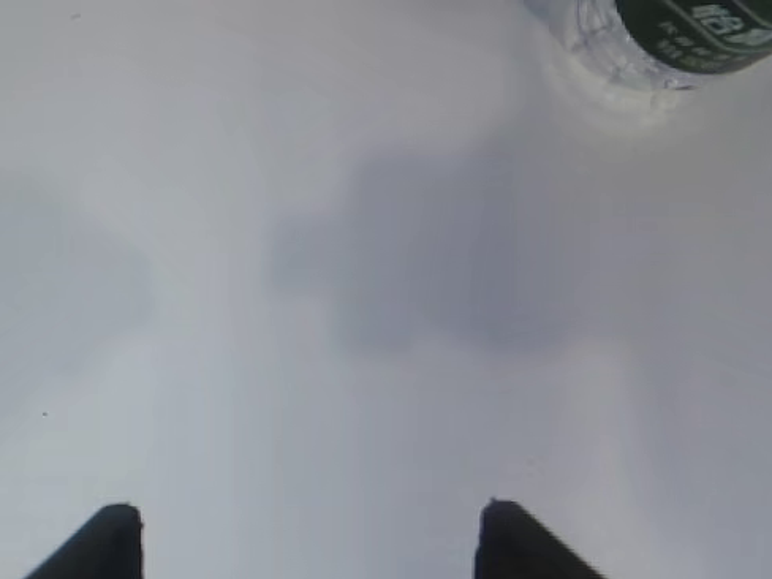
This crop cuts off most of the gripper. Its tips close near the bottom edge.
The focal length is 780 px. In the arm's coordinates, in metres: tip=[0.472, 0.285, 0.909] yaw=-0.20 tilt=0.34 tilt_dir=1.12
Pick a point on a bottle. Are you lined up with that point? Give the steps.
Bottle: pixel (641, 43)
Going straight down, the gripper lands at: (269, 434)
Offset right in the image ≈ 0.106 m
Offset up in the image ≈ 0.118 m
Image right, in the arm's axes = (cos(yaw), sin(yaw)) = (cos(-0.20), sin(-0.20)) = (0.980, -0.199)
Image up, in the arm's axes = (-sin(yaw), cos(yaw)) = (0.199, 0.980)
Move = offset right × image right + offset up × image up = 0.106 × (0.980, -0.199) + 0.118 × (0.199, 0.980) = (0.127, 0.095) m
New position = tip + move = (0.472, 0.285) + (0.127, 0.095) = (0.599, 0.380) m
Distance to move = √(0.127² + 0.095²) = 0.159 m
Lined up (within 0.02 m)? 0.159 ≥ 0.02, so no
